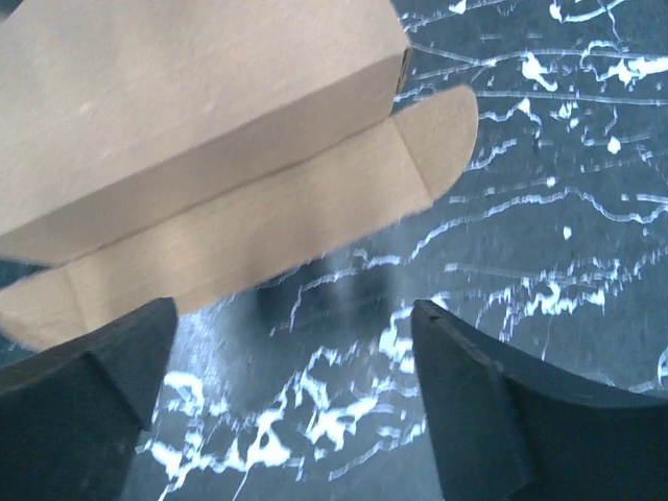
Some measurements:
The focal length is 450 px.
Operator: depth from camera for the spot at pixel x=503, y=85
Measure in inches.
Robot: 9 inches.
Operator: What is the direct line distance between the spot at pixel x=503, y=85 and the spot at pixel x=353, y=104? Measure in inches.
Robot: 3 inches.
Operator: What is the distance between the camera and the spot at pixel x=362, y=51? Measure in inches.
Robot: 6 inches.
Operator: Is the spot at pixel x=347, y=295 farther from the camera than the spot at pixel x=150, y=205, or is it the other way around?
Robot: The spot at pixel x=347, y=295.
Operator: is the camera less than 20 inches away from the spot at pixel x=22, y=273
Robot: Yes.
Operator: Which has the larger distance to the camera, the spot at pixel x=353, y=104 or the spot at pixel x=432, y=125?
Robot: The spot at pixel x=432, y=125.
